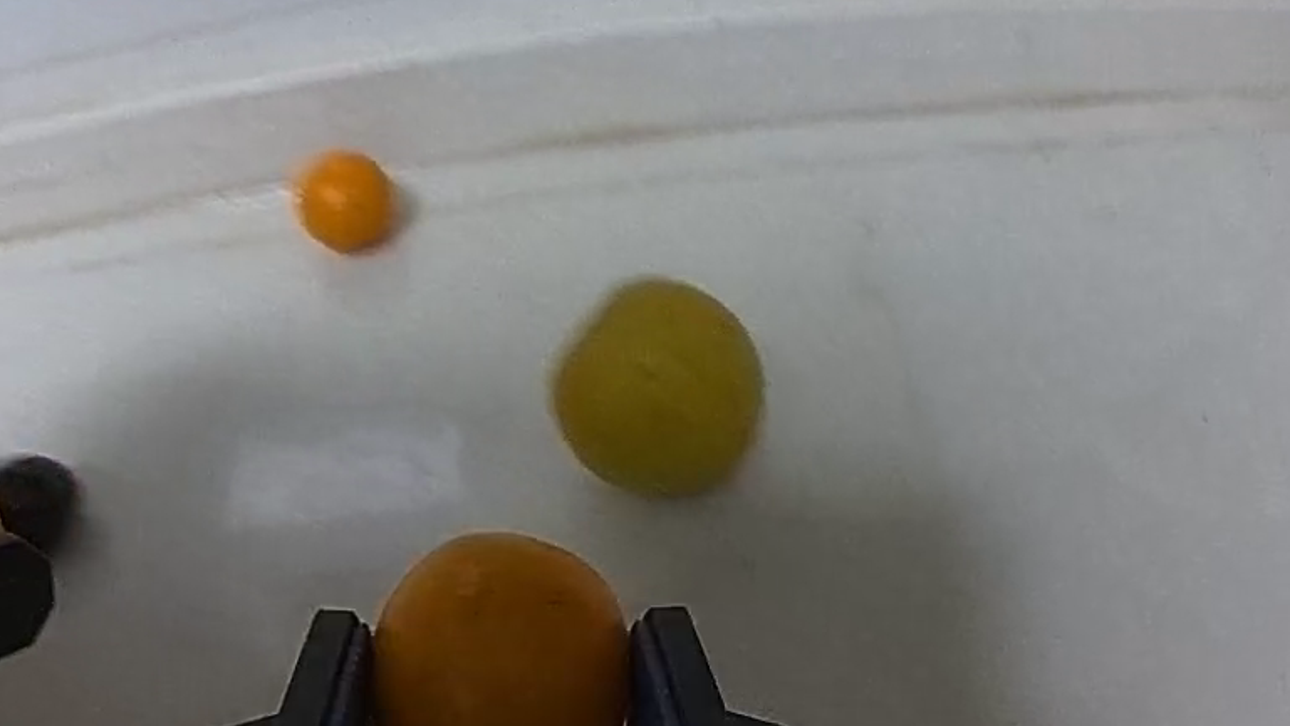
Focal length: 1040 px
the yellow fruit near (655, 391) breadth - 5cm.
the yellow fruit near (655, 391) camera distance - 22cm.
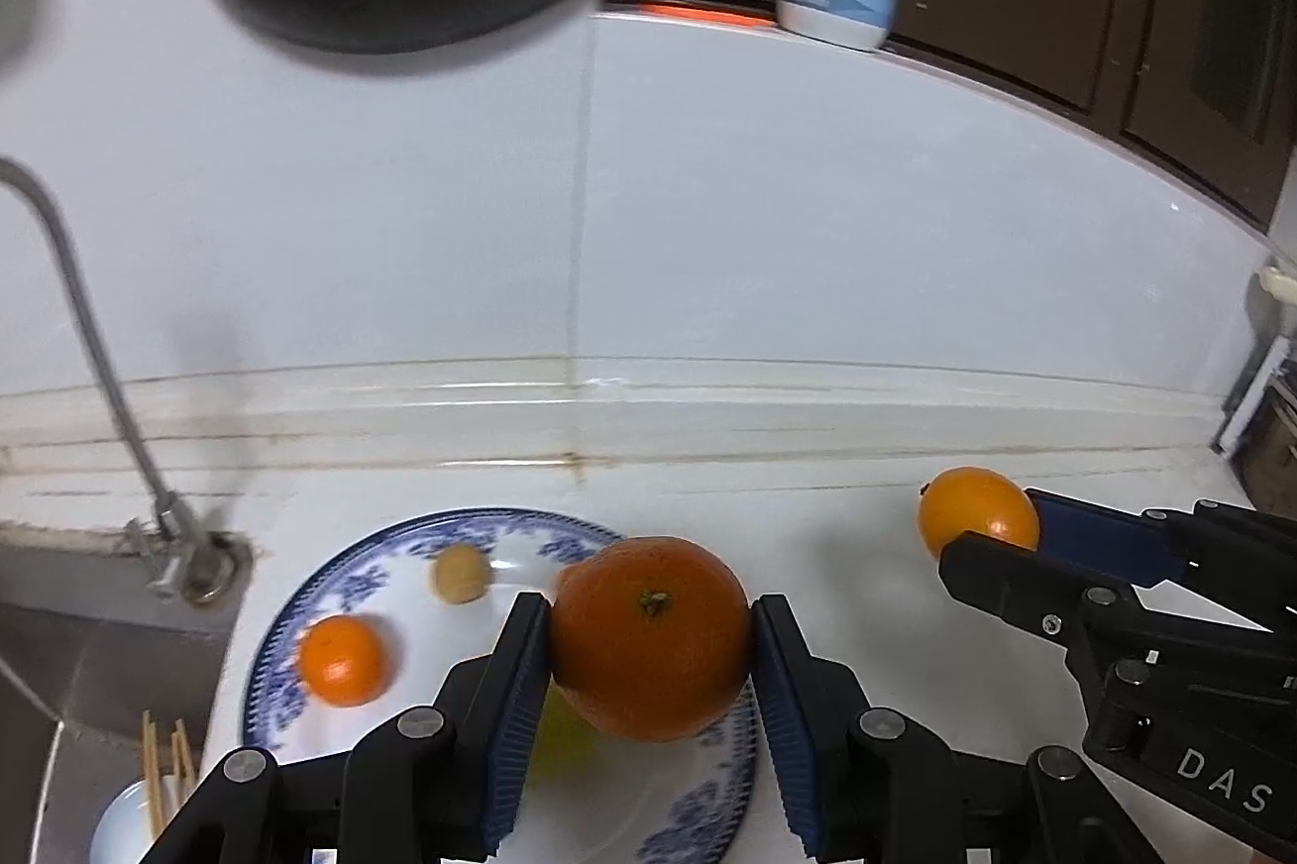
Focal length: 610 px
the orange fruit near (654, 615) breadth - 4cm.
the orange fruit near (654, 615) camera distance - 10cm.
